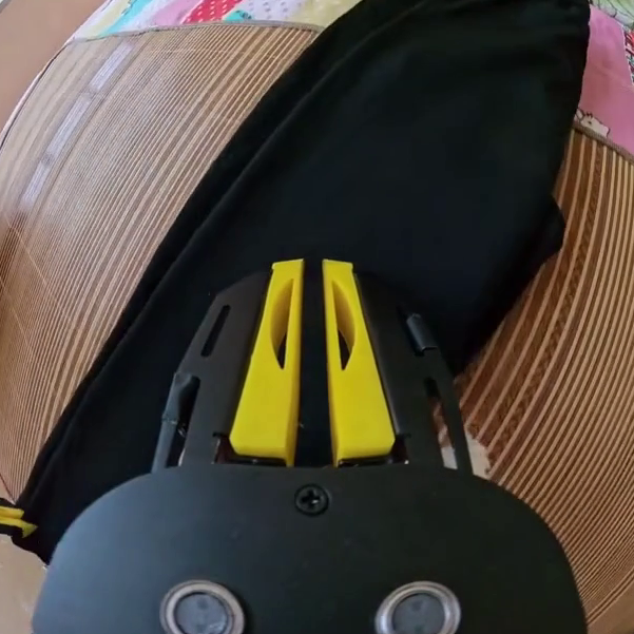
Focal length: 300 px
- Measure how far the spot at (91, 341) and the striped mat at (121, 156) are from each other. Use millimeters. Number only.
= 208
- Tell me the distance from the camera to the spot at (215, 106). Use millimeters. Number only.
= 241
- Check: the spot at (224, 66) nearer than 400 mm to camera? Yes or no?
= Yes
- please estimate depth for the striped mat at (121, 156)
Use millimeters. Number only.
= 259
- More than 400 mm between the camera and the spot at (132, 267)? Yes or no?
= No
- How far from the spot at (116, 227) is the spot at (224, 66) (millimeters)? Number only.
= 217
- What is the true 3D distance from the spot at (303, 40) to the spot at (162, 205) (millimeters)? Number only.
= 231
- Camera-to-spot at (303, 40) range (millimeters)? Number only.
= 226
